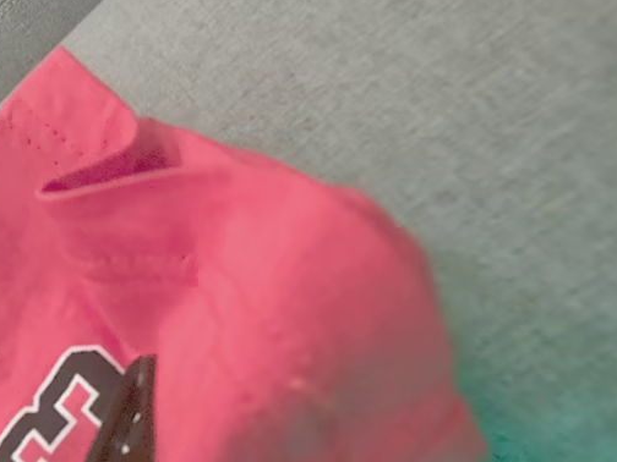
Which one is closer to the lens, pixel (x=16, y=12) or pixel (x=76, y=366), in this image? Reply in plain English.
Of pixel (x=16, y=12) and pixel (x=76, y=366), the camera is closer to pixel (x=76, y=366).
How far into the scene is pixel (x=239, y=64), counting from the camera? Reply in plain English.
The distance from the camera to pixel (x=239, y=64) is 0.151 meters.
In this picture, how far from the camera is pixel (x=4, y=234)? Reply in plain English.
From the look of it, pixel (x=4, y=234) is 0.105 meters from the camera.
camera to pixel (x=340, y=144) distance pls
Reply in plain English.
The range from the camera to pixel (x=340, y=144) is 0.123 meters.
If I drew a straight line from pixel (x=380, y=159) to pixel (x=239, y=64), how long would it be? Reply in plain English.
The distance from pixel (x=380, y=159) to pixel (x=239, y=64) is 0.052 meters.
What distance separates pixel (x=185, y=14) from the camera? Reply in plain English.
Pixel (x=185, y=14) sits 0.178 meters from the camera.
If I'm looking through this camera, how far away is pixel (x=380, y=159)? Reply in plain English.
Along the camera's viewing axis, pixel (x=380, y=159) is 0.117 meters out.
